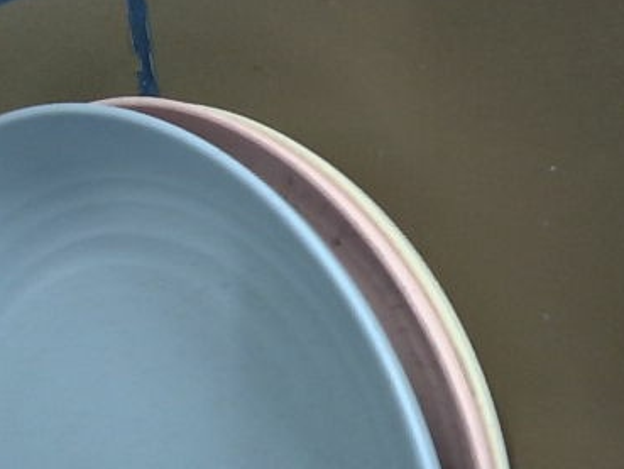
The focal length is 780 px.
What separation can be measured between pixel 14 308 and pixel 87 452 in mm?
51

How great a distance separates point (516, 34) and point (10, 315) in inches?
6.96

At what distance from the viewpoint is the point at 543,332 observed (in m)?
0.217

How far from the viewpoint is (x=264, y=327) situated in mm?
219

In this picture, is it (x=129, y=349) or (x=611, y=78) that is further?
(x=129, y=349)

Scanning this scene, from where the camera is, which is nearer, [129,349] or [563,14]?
[563,14]

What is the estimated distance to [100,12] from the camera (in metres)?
0.311

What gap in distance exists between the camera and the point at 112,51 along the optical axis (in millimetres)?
308

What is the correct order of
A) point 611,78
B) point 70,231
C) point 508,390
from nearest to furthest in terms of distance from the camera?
point 611,78 → point 508,390 → point 70,231

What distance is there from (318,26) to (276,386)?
0.116 m

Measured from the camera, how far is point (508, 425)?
22.4 centimetres

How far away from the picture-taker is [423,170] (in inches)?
9.23

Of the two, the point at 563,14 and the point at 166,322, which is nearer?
the point at 563,14

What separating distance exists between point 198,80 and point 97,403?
0.116 metres

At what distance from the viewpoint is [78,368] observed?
241mm

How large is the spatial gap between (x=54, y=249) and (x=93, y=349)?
3.4 cm

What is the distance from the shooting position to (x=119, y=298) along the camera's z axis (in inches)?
9.32

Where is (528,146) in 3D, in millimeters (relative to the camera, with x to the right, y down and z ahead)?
(61, -25, 216)

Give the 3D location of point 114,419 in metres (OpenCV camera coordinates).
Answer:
(-0.058, 0.054, 0.236)

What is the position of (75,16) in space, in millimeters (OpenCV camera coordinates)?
(-95, -88, 321)

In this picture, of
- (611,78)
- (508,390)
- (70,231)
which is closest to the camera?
(611,78)

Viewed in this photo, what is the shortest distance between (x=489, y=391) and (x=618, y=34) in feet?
0.349

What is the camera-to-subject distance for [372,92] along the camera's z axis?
0.243 metres
